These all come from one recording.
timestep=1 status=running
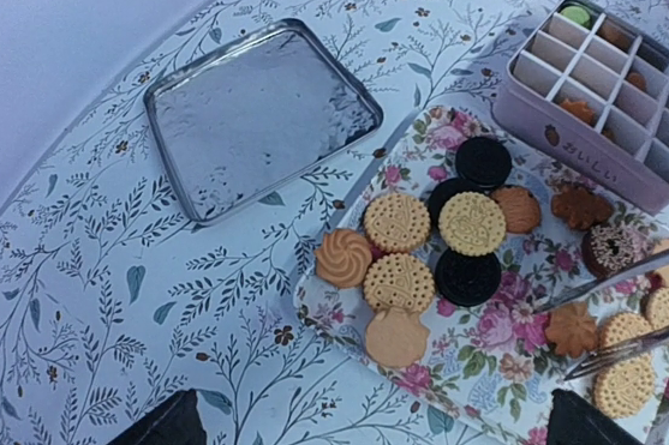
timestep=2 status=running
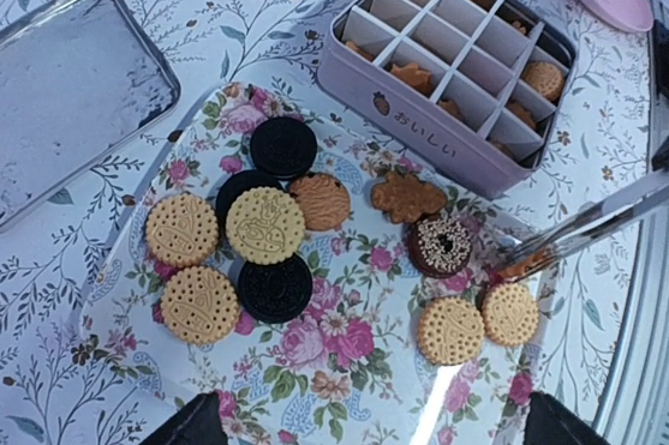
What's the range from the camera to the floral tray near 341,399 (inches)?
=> about 9.4 in
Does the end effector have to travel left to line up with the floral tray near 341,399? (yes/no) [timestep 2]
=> yes
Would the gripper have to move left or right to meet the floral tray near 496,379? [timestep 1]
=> right
